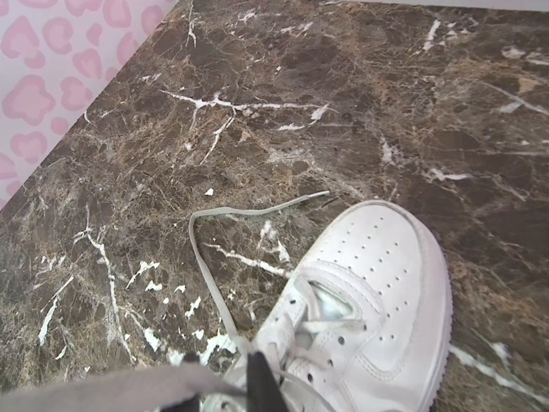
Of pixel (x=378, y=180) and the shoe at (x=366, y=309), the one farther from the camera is pixel (x=378, y=180).
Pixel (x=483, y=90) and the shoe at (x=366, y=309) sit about 22.1 centimetres from each other.
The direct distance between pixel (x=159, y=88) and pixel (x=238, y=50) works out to 14.0 centimetres.
